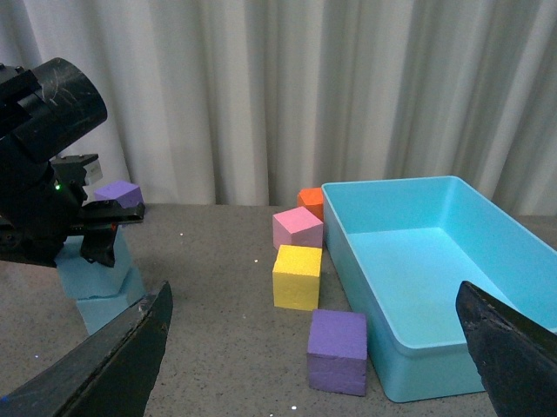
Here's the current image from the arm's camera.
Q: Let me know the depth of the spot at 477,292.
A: 92 mm, roughly.
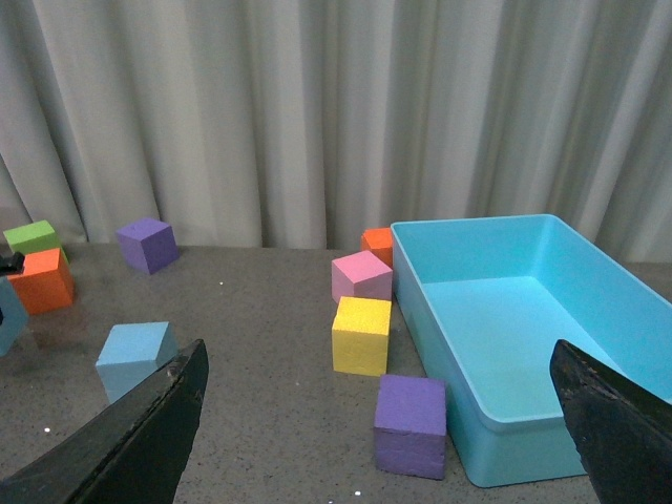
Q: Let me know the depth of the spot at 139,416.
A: 72 mm, roughly.
